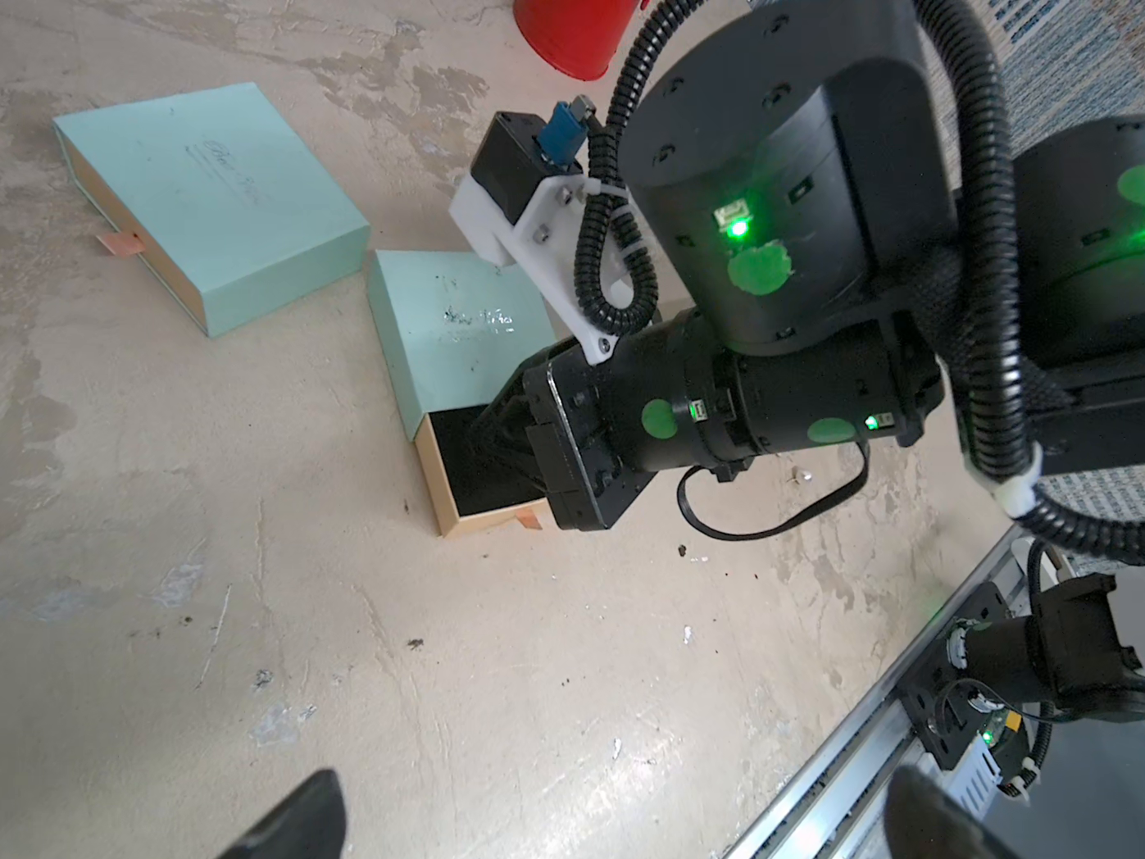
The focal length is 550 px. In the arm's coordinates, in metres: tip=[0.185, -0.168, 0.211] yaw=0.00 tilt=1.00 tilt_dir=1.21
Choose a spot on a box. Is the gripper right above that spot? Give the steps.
Box: at (193, 169)
Where the gripper would land: (409, 765)
Offset right in the image ≈ -0.134 m
Offset up in the image ≈ 0.221 m
Image right, in the arm's axes = (cos(yaw), sin(yaw)) = (cos(0.00), sin(0.00)) = (1.000, 0.000)
Image up, in the arm's axes = (-sin(yaw), cos(yaw)) = (0.000, 1.000)
Move = offset right * image right + offset up * image up = -0.134 * (1.000, 0.000) + 0.221 * (0.000, 1.000) = (-0.134, 0.221) m
New position = tip + move = (0.185, -0.168) + (-0.134, 0.221) = (0.051, 0.053) m
Length of the move = sqrt((-0.134)^2 + 0.221^2) = 0.258 m
Lined up (within 0.02 m)? 0.258 >= 0.02, so no
